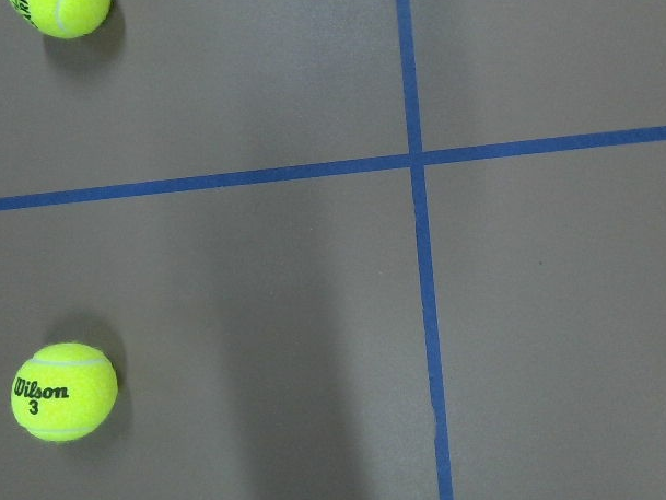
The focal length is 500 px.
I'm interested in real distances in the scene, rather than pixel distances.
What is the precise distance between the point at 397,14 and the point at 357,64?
0.153 ft

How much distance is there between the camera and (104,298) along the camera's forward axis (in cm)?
39.7

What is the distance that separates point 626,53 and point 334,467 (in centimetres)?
37.1

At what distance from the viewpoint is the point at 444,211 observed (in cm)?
37.4

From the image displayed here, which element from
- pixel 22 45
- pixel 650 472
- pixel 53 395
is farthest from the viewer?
pixel 22 45

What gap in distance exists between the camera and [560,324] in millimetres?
368

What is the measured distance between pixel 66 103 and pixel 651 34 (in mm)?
442

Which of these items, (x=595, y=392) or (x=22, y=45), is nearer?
(x=595, y=392)

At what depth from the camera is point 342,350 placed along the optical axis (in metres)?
0.382

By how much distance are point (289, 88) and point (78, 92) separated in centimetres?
16.9

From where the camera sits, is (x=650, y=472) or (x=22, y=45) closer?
(x=650, y=472)

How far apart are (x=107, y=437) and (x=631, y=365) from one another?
40.0 centimetres

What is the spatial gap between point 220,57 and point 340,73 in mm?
94

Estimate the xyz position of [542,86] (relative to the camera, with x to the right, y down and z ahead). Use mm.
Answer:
(152, -118, 366)

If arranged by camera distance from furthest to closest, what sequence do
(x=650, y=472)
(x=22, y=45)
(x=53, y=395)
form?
(x=22, y=45) → (x=650, y=472) → (x=53, y=395)

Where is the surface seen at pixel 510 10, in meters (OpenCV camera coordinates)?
(0.129, -0.175, 0.367)

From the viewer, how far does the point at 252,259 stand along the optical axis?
0.386 m

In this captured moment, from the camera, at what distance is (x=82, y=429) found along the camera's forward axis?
0.346 m

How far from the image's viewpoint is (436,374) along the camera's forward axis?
376 mm

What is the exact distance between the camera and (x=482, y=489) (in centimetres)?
37.5

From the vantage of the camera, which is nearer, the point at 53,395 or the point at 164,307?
the point at 53,395

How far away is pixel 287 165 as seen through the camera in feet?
1.256

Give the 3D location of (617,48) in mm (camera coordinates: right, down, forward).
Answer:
(204, -144, 361)
